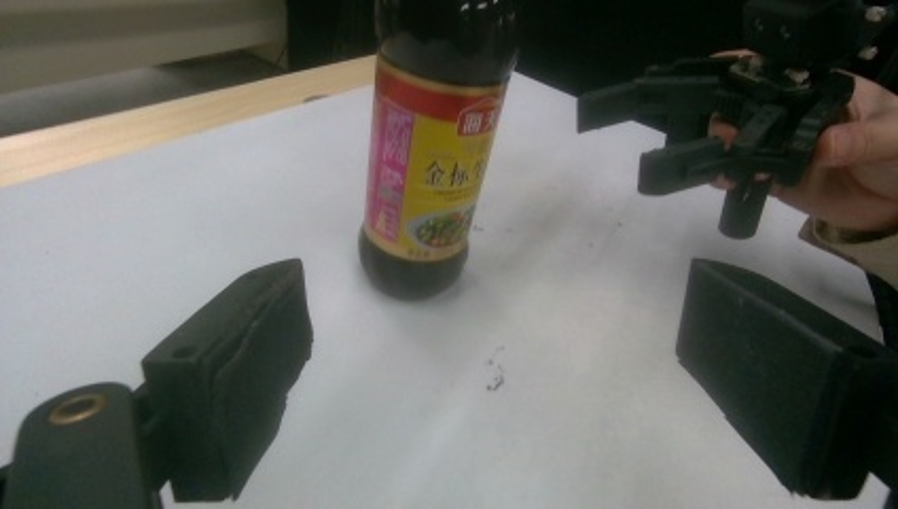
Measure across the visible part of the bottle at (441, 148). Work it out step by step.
Physical span ~ 5.6 cm
Edge pixels: (372, 143), (490, 152)
Span in the image = sqrt((490 - 372)**2 + (152 - 143)**2) = 118 px
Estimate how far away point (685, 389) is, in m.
0.261
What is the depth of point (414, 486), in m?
0.194
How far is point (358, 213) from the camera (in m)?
0.328
